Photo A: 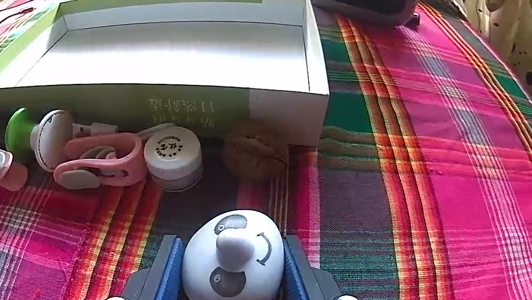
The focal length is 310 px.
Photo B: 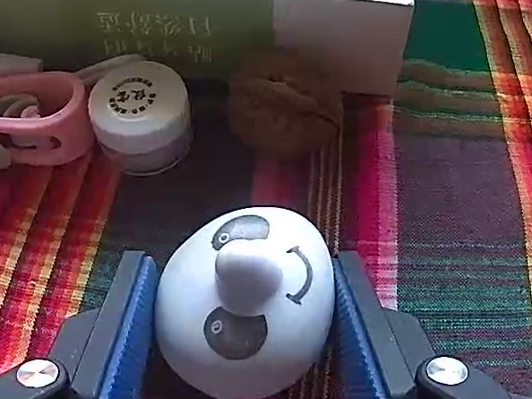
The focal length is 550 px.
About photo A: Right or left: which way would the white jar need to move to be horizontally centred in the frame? Right.
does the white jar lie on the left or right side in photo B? Left.
